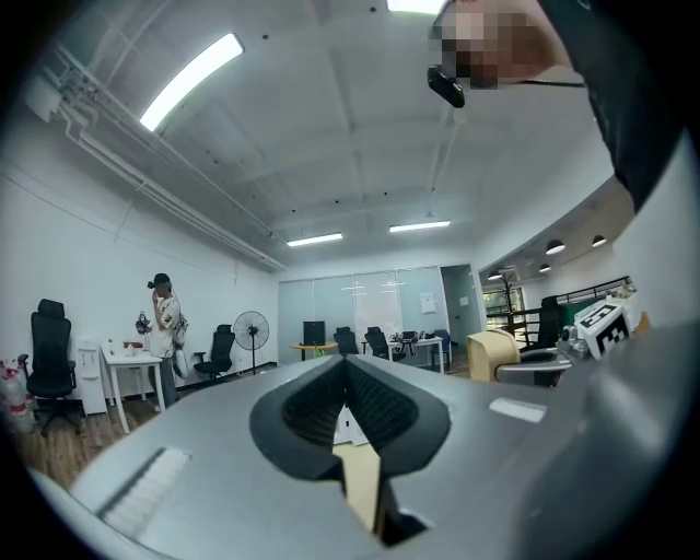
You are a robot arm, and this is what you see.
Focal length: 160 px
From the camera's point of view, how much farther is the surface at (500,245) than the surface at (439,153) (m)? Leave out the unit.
0.58

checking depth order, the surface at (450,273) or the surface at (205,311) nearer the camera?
surface at (205,311)

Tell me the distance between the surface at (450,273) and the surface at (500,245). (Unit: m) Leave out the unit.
1.73

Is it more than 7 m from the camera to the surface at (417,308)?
No

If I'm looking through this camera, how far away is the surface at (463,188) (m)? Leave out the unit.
3.09

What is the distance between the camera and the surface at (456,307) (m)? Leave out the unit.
4.27

